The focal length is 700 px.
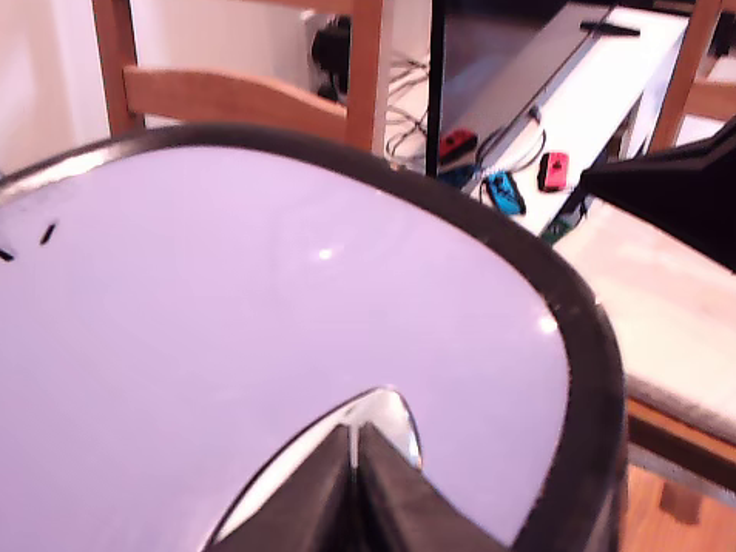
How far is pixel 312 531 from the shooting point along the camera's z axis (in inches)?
3.54

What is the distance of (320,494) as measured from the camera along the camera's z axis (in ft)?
0.330

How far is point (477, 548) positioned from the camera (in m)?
0.086

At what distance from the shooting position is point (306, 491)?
102 millimetres

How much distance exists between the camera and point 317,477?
10.6cm

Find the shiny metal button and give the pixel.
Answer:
(388, 418)

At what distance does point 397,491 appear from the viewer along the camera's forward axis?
0.333 feet
